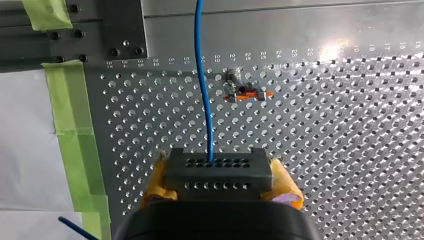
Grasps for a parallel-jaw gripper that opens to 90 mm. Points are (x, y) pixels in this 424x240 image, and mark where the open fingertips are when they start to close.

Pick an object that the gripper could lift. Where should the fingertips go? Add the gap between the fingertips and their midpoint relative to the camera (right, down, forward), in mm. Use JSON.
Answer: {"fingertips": [[245, 74], [245, 107]], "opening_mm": 29, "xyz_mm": [28, -33, 267]}

